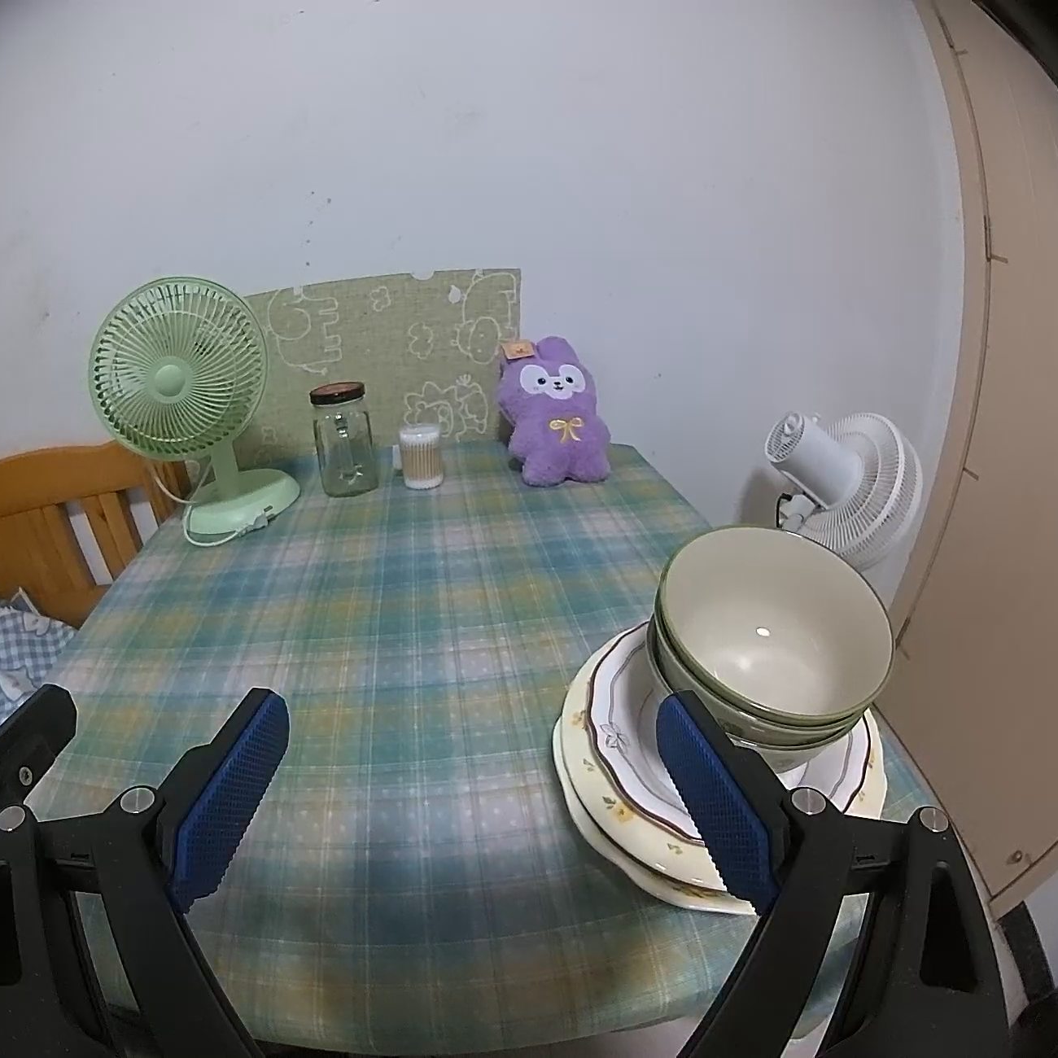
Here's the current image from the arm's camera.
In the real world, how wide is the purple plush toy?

About 116 millimeters.

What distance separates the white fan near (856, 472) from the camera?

About 605 millimeters.

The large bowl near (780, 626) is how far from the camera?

About 237 millimeters.

